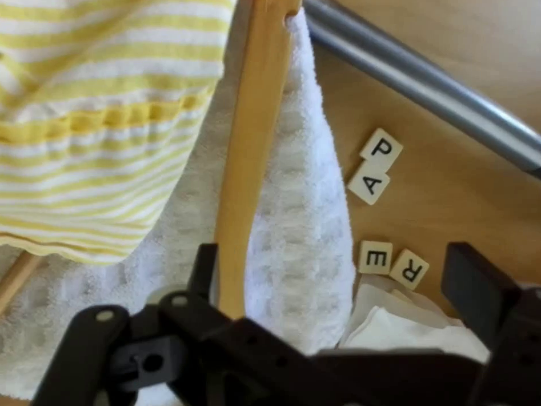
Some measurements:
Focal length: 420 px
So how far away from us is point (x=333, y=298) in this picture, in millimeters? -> 217mm
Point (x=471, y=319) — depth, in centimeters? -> 14.2cm
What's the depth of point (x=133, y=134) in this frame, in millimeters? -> 114mm
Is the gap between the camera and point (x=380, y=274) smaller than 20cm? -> Nope
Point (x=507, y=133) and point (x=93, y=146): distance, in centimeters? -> 20.3cm
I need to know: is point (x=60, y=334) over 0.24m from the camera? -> Nope
